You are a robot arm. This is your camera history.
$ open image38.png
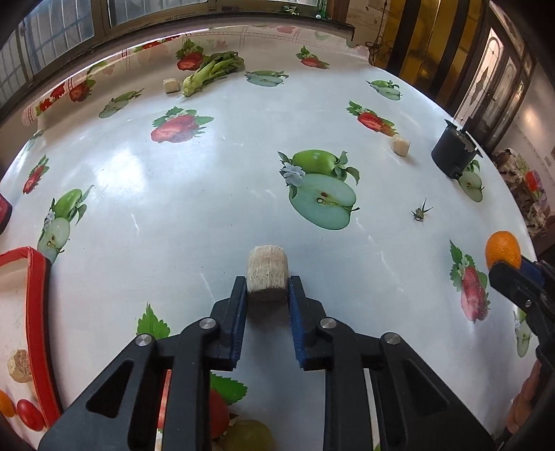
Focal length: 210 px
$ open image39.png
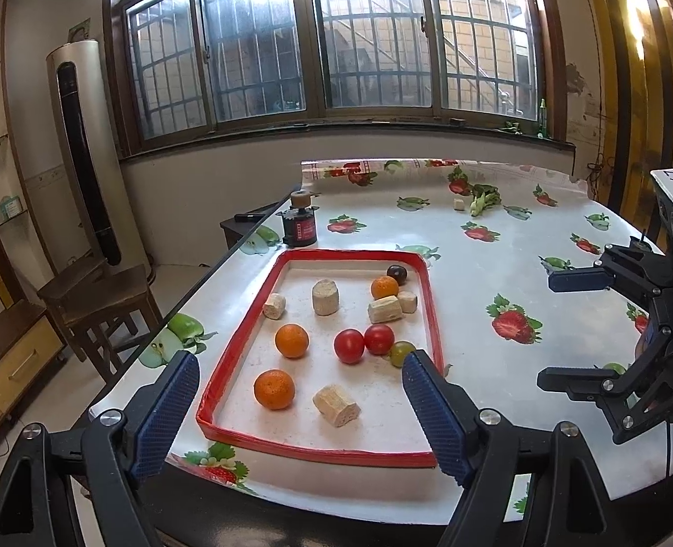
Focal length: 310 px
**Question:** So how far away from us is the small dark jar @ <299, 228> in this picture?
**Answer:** 20.4 inches

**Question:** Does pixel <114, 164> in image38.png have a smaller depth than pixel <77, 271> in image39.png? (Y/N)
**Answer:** Y

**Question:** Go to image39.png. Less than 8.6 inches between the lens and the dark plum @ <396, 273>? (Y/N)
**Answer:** N

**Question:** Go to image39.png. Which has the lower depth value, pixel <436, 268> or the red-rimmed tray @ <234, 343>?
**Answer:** the red-rimmed tray @ <234, 343>

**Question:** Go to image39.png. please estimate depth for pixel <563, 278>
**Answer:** 7.8 inches

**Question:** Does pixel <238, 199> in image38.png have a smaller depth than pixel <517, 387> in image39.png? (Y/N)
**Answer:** Y

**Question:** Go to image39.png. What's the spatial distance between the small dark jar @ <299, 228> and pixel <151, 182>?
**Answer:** 68.4 inches

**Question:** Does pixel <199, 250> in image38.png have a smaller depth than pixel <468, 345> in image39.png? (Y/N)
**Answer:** Y

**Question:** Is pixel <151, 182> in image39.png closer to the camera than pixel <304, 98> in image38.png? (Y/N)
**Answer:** N

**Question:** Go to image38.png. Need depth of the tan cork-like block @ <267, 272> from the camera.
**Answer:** 4.3 inches

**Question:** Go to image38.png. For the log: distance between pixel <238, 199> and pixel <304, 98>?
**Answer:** 8.2 inches

